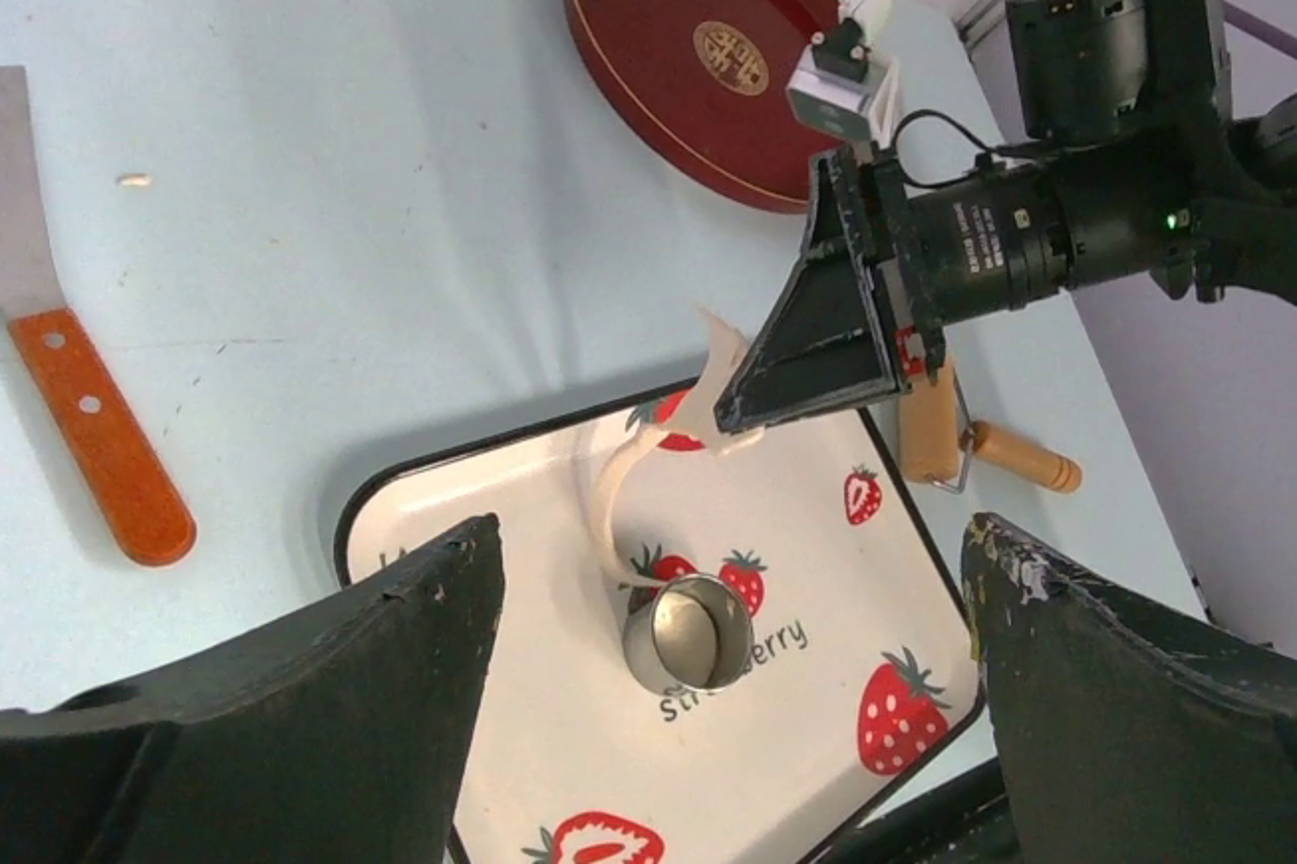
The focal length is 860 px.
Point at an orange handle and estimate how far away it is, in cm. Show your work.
Position in the image: (134, 491)
Edges: (39, 314), (171, 561)
Size in pixels = sqrt((171 - 39)^2 + (561 - 314)^2) = 280 px
Physical size ≈ 11.6 cm
Depth = focal length * physical size / size in pixels = 860 * 11.6 / 280 = 35.6 cm
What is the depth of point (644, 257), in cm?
54.9
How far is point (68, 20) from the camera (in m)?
0.400
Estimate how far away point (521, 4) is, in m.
0.570
